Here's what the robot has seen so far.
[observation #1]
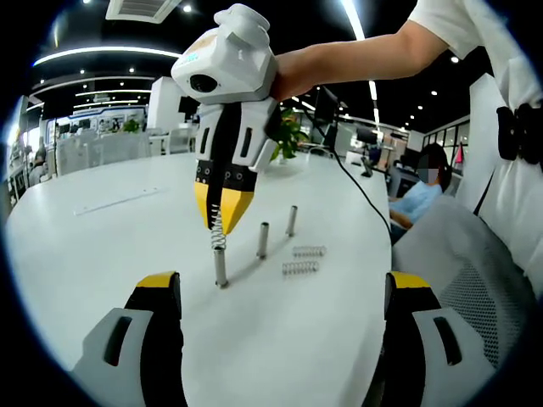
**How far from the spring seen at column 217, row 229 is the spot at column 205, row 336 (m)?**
0.114m or so.

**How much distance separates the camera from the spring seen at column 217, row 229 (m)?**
I'd estimate 0.168m.

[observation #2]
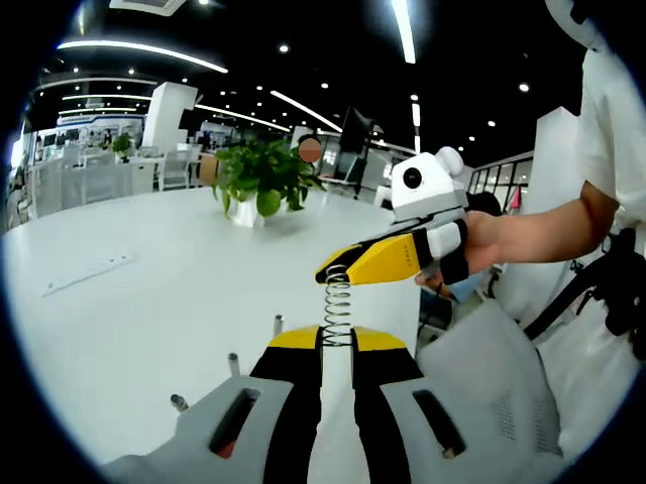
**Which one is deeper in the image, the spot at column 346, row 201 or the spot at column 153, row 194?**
The spot at column 346, row 201, by depth.

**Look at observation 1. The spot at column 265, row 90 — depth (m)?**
I'd say 0.125m.

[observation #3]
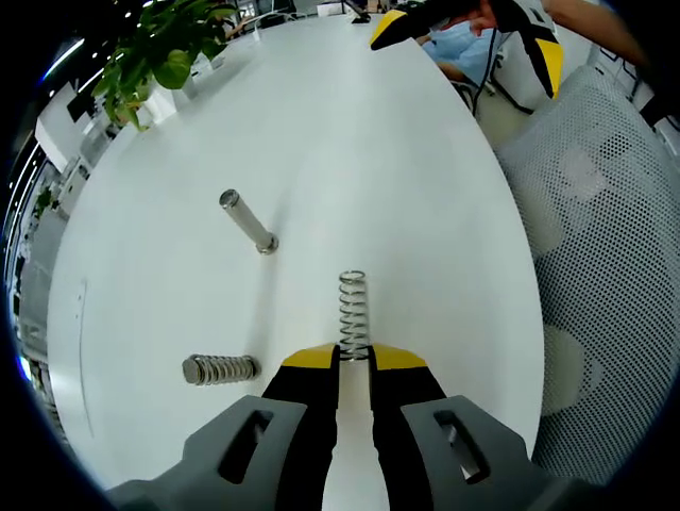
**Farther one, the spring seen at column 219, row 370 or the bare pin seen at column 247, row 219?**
The bare pin is further.

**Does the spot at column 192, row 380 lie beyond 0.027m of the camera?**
Yes

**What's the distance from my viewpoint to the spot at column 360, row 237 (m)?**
Estimated at 0.153m.

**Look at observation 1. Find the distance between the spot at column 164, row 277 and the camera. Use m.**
Roughly 0.084m.

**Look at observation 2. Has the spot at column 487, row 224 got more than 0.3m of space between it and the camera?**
No

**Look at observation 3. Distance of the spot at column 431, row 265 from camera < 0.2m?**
Yes

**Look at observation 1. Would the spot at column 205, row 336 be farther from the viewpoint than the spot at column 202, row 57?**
Yes

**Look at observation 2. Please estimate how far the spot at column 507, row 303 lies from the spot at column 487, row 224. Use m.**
Straight line: 2.756m.

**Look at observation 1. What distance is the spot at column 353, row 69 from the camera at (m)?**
It's about 0.152m away.

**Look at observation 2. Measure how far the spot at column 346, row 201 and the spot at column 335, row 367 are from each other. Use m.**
Around 1.447m.

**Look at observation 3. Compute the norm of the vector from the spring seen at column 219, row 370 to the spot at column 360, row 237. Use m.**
Roughly 0.119m.

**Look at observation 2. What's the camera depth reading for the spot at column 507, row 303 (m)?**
About 1.879m.

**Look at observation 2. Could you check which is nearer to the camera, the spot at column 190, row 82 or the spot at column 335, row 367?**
It's the spot at column 335, row 367.

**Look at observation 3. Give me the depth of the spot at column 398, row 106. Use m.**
Looks like 0.221m.

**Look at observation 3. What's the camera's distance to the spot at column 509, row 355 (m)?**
Depth: 0.109m.

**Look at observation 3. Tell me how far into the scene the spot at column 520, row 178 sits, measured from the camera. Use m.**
0.163m, roughly.

